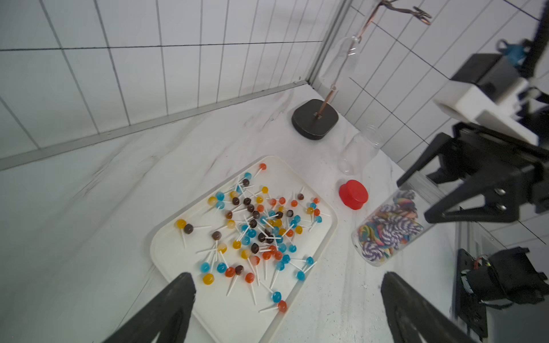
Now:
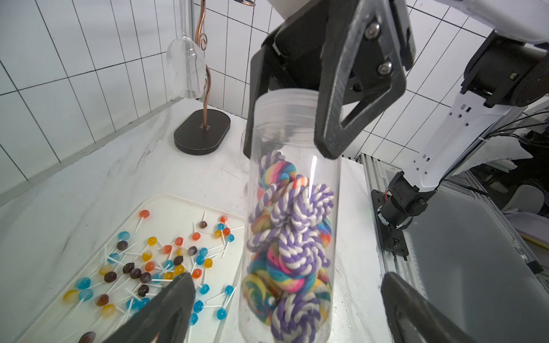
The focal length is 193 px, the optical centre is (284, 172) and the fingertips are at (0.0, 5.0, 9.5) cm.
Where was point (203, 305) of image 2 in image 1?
[289, 260]
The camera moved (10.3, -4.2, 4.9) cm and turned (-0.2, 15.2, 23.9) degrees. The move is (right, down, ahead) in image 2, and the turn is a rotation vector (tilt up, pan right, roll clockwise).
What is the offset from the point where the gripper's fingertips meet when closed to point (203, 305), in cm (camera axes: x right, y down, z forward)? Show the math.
In image 1: (289, 260)
Lens distortion: small
Without the rotation = (289, 260) rotated by (0.2, -15.2, -23.9) degrees = (274, 260)
Parallax in x = 274 - 203 = 71 px
Pixels from centre = 274 - 284 = -10 px
Depth = (focal length · move right - pixels from centre · move ahead) / parallax = (193 · 10.3 - (-10) · 4.9) / 71 = (1987.9 - (-49)) / 71 = 2036.9 / 71 = 28.7 cm
Right of the camera ≈ -12.1 cm
Down from the camera ≈ 18.6 cm
Offset = (right, down, depth) - fingertips = (-12.1, 18.6, 28.7) - (0.0, 5.0, 9.5) = (-12.1, 13.6, 19.2) cm
Between the fingers? no
